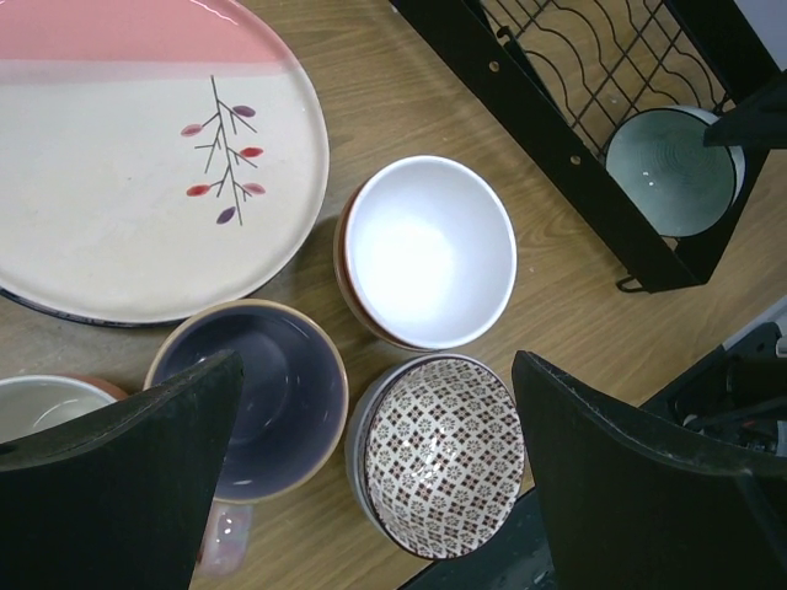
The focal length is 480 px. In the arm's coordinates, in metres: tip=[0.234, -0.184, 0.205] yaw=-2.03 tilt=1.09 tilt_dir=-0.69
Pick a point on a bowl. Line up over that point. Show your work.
Bowl: at (431, 242)
Spot straight below the gripper: (276, 371)
Gap right in the image ~ 0.093 m
Gap up in the image ~ 0.086 m
Image right, in the arm's axes = (cos(yaw), sin(yaw)) = (cos(-2.03), sin(-2.03)) = (-0.443, -0.896)
Image up, in the arm's axes = (-sin(yaw), cos(yaw)) = (0.896, -0.443)
Move = gap right * image right + gap up * image up = 0.093 * (-0.443, -0.896) + 0.086 * (0.896, -0.443) = (0.036, -0.121) m
Goal = tip + move = (0.234, -0.184) + (0.036, -0.121) = (0.270, -0.305) m
Distance to move = sqrt(0.036**2 + (-0.121)**2) = 0.126 m
Lined up to begin with (within 0.02 m)? 0.126 >= 0.02, so no
